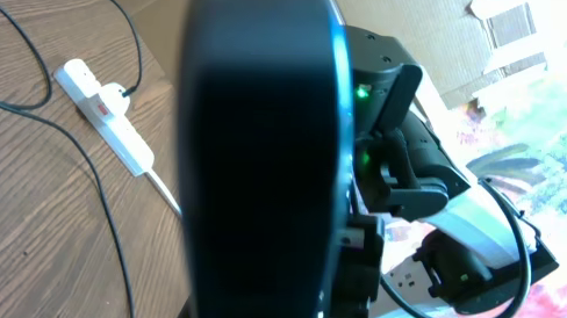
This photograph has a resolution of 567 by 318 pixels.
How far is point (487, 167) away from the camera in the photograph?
3.744ft

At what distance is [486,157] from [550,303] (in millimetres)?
677

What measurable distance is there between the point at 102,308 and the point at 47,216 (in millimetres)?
125

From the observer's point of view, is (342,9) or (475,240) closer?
(475,240)

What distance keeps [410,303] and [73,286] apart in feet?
1.293

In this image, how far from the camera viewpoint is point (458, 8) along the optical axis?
0.924 meters

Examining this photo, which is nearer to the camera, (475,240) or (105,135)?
(475,240)

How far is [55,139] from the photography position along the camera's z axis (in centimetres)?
47.0

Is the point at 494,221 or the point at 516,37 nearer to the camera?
the point at 494,221

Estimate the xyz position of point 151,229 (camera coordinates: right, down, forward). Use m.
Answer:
(-0.210, 0.111, 0.588)

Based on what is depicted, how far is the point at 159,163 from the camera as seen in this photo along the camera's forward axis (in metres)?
0.700

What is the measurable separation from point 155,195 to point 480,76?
861 millimetres

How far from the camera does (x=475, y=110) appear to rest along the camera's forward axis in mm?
1055

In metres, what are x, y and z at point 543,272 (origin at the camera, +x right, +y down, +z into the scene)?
(0.271, 0.118, 0.419)

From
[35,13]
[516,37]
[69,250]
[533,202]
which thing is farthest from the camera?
[533,202]

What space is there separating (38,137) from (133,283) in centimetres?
22.6

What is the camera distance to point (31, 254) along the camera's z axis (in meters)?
0.373

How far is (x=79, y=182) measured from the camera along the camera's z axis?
480mm

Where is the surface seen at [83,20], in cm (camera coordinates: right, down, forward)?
(-37.0, -25.6, 65.9)

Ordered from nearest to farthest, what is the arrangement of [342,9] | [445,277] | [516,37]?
[445,277], [342,9], [516,37]

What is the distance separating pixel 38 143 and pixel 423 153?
43.4 centimetres

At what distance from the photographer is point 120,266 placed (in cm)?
48.7

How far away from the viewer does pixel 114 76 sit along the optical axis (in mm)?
677
